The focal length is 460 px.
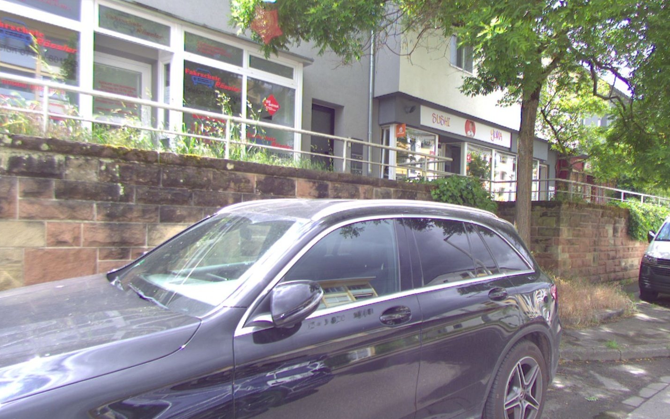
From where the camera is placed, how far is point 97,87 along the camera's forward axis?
404cm

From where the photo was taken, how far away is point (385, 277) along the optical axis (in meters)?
3.99

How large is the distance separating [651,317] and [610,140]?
4909 millimetres

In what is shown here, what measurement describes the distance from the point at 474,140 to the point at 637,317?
8.36 meters

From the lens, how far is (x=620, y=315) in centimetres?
687

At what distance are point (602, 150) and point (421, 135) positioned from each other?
4371 millimetres

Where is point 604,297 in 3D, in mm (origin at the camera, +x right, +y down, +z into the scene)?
(4087, 1284, 6852)

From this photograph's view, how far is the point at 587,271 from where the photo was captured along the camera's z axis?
9354 mm

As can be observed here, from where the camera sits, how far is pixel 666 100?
5513 millimetres

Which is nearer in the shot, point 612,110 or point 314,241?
point 314,241

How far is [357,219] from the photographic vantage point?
8.24 feet

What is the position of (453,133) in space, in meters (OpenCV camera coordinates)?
(3.44, -2.12, 13.47)

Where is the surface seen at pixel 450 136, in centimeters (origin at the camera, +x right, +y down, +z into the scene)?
(341, -207, 1369)

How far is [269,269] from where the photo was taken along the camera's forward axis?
353 cm

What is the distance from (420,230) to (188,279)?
1.56 m

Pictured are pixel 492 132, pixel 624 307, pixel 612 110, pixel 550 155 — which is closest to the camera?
pixel 624 307

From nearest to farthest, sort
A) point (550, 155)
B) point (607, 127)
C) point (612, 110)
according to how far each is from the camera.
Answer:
point (612, 110) < point (607, 127) < point (550, 155)

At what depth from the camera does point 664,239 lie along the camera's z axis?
9.76m

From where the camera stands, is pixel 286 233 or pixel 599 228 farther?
pixel 599 228

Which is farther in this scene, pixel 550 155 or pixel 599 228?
pixel 550 155

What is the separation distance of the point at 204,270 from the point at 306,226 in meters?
1.27

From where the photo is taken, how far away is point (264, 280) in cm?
366

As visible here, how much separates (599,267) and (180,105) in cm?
982
